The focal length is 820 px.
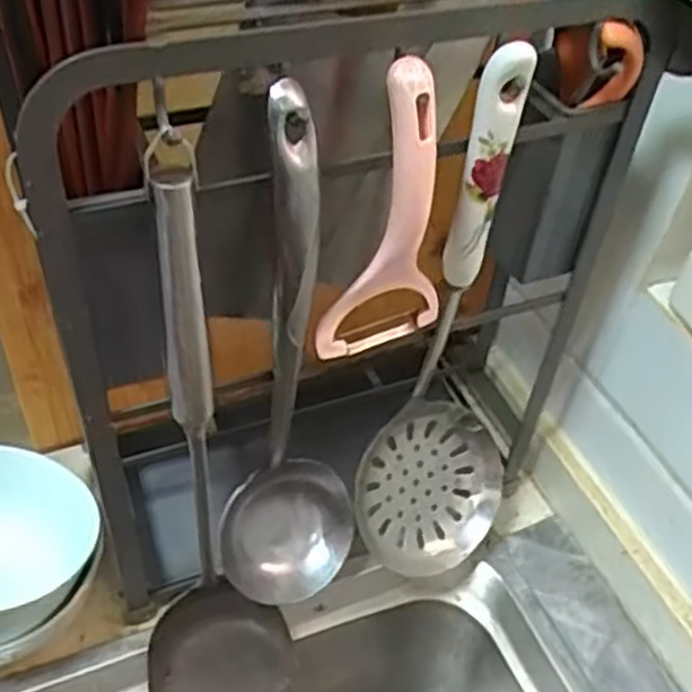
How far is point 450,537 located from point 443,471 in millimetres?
45

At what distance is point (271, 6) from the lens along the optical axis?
319 millimetres

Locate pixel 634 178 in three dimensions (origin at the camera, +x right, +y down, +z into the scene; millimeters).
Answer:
(172, -99, 484)

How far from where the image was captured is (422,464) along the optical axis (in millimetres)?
552

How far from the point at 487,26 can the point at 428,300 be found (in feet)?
0.45

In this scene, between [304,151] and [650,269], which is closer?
[304,151]

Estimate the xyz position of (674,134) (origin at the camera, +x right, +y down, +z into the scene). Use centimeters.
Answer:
(18.4, -11.8, 45.6)

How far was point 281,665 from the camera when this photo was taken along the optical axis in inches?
20.60

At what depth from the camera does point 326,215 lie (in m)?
0.42

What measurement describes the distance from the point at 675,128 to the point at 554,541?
31.2 cm

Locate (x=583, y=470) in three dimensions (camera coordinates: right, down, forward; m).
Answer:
(0.173, 0.090, 0.596)

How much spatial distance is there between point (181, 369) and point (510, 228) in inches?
9.16

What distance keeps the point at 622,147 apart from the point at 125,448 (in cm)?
35.3

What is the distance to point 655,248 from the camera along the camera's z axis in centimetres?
49.6

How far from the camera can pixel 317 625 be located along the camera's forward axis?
56.2 centimetres

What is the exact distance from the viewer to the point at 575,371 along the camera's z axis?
0.59 m

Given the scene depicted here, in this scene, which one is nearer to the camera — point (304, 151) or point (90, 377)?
point (304, 151)

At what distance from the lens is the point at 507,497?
0.63 m

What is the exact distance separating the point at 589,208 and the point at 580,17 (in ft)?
0.38

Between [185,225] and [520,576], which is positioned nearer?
[185,225]

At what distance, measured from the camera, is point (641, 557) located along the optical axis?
0.55 metres

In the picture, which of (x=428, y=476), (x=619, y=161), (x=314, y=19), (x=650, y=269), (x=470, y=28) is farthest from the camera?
(x=428, y=476)

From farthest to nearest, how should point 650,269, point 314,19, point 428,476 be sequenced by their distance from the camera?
point 428,476 > point 650,269 > point 314,19
